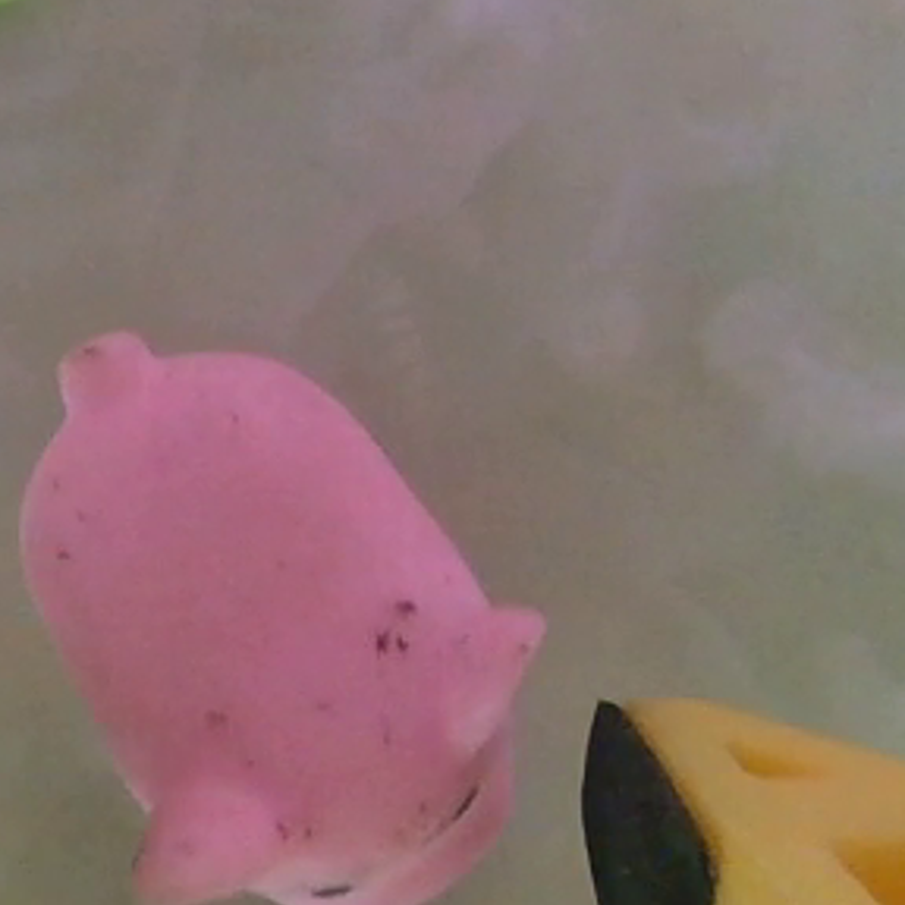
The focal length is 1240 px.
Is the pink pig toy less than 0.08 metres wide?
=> yep
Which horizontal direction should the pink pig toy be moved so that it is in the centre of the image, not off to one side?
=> right
